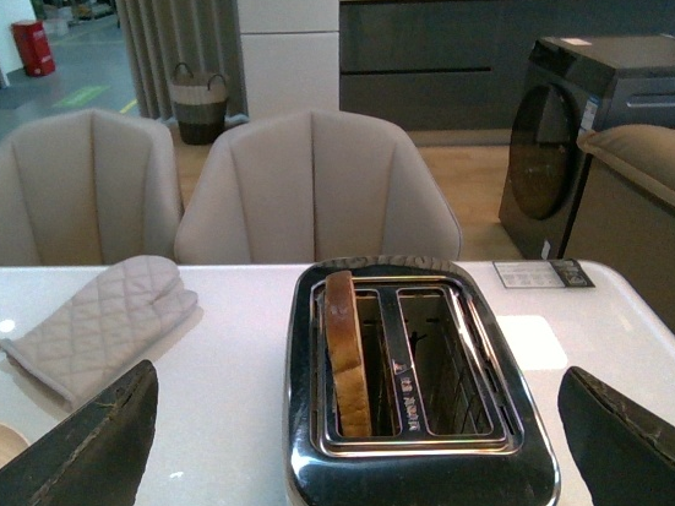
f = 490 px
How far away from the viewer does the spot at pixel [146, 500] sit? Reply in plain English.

The estimated depth of the spot at pixel [146, 500] from the camera is 0.434 m.

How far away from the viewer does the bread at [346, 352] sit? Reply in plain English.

The estimated depth of the bread at [346, 352] from the camera is 0.296 m.

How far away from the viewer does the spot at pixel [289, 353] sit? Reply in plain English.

The estimated depth of the spot at pixel [289, 353] from the camera is 0.333 m.

